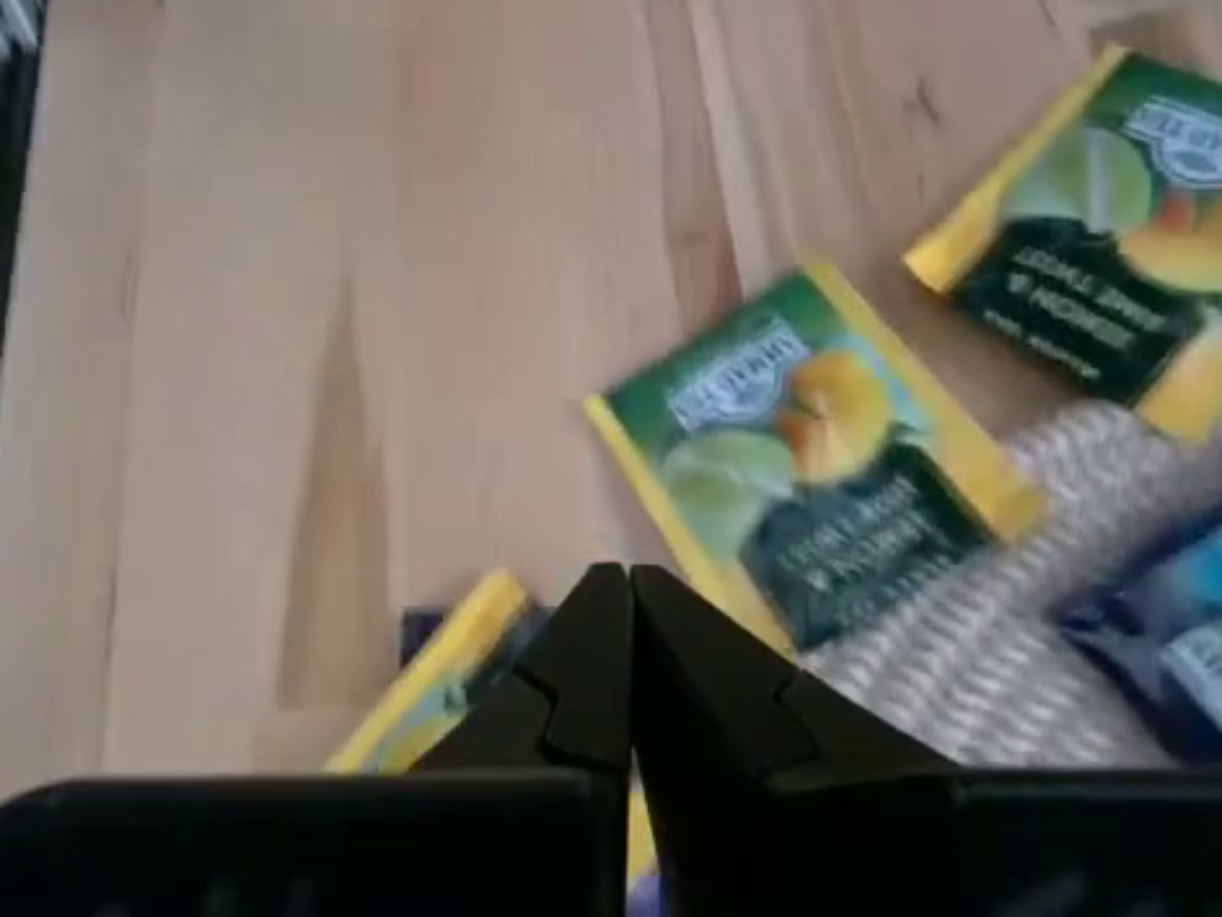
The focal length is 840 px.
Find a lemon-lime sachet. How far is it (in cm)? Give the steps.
Position in the image: (816, 472)
Edges: (728, 317), (901, 597)
Size in the image = √((901 − 728)² + (597 − 317)²) = 329 px
Physical size ≈ 7.3 cm
Depth = focal length × physical size ÷ size in the image = 840 × 7.3 ÷ 329 = 18.6 cm
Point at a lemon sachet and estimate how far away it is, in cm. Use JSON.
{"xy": [1145, 244], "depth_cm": 17.2}
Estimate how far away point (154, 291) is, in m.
0.25
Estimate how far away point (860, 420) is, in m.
0.18
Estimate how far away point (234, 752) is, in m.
0.20
